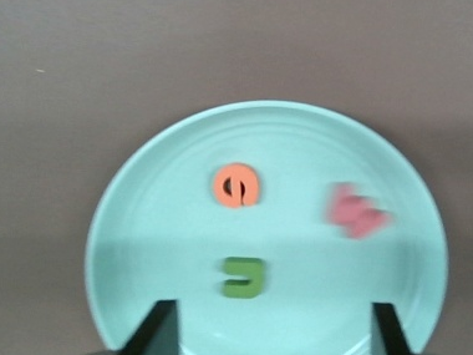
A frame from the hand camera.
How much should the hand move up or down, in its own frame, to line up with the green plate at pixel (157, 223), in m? up by 0.004
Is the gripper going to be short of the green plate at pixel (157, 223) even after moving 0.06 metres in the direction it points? yep
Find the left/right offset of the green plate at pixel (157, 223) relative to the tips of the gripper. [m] left by 0.075
